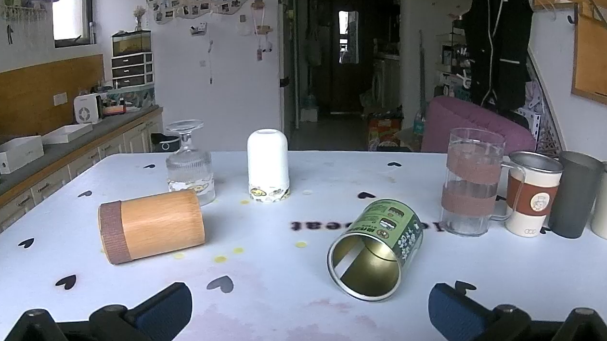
Prompt: If the green printed metal cup at (x=368, y=260) should be pushed away from the white cup at (x=266, y=145), do the fingers go on its left or right side in the camera image?
Response: left

Prompt: Reading this photo right to left, which comes first, the green printed metal cup at (x=368, y=260) or the white cup at (x=266, y=145)?
Response: the green printed metal cup

Prompt: With equal real widths, which would appear narrower in the image: the white cup at (x=266, y=145) or the green printed metal cup at (x=368, y=260)?
Response: the white cup

Prompt: If this scene were split into depth-ordered layers for compositing, would the layer for the green printed metal cup at (x=368, y=260) sit above the layer for the white cup at (x=266, y=145)?
Response: yes

